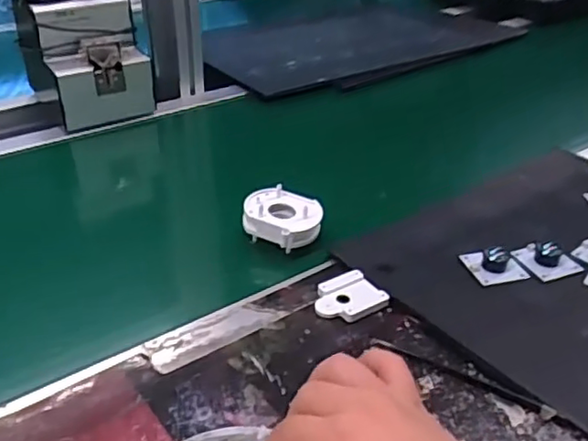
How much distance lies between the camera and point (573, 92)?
978 mm

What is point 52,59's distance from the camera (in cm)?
76.7

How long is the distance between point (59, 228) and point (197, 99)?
27.0cm

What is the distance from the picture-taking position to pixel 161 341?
462 millimetres

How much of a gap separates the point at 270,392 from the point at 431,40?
841 mm

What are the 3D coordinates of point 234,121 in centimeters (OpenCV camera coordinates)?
(-9.0, -15.0, 93.0)

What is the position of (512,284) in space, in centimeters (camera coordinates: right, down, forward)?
(18.2, 5.3, 51.9)

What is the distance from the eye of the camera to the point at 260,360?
447 millimetres

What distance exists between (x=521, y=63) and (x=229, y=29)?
521mm

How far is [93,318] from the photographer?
899mm

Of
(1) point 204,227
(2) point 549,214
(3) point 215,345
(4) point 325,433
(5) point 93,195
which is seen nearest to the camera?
(4) point 325,433

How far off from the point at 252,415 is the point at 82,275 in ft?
1.812

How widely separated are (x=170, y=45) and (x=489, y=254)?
554 mm

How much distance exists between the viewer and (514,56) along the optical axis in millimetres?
1078

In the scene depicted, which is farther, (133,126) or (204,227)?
(204,227)

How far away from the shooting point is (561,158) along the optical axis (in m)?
0.726

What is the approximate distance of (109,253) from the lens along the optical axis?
926 mm

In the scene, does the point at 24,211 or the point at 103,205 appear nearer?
the point at 24,211

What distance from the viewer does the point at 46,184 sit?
2.609ft

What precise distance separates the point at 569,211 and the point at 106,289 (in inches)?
25.30

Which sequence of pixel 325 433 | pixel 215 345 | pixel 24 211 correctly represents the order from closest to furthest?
pixel 325 433 → pixel 215 345 → pixel 24 211

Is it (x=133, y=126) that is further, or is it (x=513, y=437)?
(x=133, y=126)

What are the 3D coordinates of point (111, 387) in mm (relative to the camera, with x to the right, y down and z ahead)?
(-126, 115, 422)
